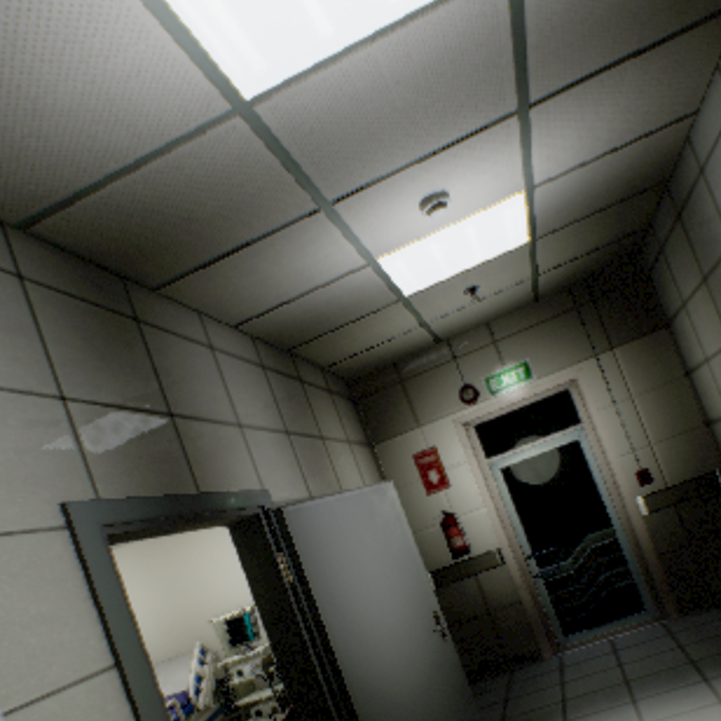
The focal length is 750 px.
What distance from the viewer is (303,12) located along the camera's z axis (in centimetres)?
251

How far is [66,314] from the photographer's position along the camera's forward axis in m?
3.09

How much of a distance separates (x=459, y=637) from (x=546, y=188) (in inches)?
177

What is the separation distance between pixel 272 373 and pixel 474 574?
320 centimetres

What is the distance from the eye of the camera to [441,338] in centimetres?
741

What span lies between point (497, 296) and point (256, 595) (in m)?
3.69

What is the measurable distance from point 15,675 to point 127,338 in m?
1.82

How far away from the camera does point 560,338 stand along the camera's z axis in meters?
7.36

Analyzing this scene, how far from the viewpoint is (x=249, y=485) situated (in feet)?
13.4

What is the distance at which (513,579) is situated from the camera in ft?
23.2

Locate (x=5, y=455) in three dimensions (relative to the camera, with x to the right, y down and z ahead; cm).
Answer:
(-111, 31, 235)

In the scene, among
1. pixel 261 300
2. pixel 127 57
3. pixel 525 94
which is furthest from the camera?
pixel 261 300

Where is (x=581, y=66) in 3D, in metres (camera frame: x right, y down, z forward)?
(0.95, -1.22, 3.47)

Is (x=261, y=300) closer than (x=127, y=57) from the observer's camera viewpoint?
No

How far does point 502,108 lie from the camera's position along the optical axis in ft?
11.7

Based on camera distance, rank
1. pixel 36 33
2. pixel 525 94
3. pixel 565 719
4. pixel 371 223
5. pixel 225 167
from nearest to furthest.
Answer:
pixel 36 33, pixel 225 167, pixel 525 94, pixel 371 223, pixel 565 719

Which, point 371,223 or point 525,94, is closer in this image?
point 525,94

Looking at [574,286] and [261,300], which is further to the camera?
[574,286]

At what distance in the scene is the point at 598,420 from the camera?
713 cm

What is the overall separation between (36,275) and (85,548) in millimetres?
1148

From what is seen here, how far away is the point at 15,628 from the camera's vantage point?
2032mm

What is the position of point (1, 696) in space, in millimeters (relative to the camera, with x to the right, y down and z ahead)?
(-951, 890, 1870)

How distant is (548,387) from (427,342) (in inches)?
49.4
